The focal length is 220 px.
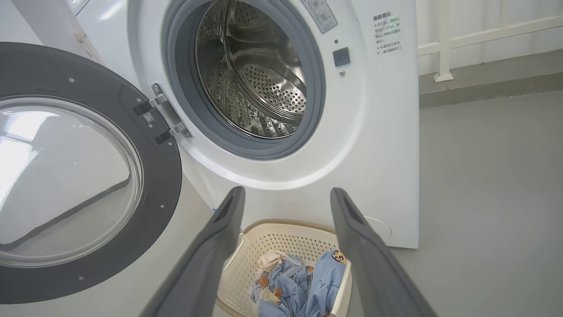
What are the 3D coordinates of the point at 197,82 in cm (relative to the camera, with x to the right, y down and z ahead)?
(-20.3, -22.6, 52.6)

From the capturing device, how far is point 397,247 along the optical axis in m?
0.539

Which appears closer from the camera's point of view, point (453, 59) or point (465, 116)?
point (465, 116)

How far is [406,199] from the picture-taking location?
42.3cm

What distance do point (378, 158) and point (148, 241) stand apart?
54.2 cm

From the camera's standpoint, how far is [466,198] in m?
0.581

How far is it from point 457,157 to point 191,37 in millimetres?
857

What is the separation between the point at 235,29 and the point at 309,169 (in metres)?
0.543

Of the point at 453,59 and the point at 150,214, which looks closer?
the point at 150,214

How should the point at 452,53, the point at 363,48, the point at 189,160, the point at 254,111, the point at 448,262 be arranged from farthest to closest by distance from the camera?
the point at 452,53 > the point at 254,111 > the point at 189,160 > the point at 448,262 > the point at 363,48

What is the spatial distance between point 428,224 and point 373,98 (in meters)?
0.425

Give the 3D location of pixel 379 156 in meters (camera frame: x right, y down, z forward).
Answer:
(0.176, -0.033, 0.384)

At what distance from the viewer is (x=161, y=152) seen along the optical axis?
507mm

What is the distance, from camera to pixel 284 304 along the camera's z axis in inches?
17.59

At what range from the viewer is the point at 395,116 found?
1.086ft

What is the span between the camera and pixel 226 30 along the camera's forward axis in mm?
690

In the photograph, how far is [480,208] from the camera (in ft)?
1.786

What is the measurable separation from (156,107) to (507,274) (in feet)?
2.744

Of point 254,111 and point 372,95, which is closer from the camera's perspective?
point 372,95

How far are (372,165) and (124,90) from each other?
52.1 centimetres

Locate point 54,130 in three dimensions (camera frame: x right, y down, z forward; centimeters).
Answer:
(-41.3, -8.1, 37.8)

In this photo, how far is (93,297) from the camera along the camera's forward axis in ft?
2.570

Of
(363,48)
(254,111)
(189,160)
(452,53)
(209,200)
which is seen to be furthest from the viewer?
(452,53)
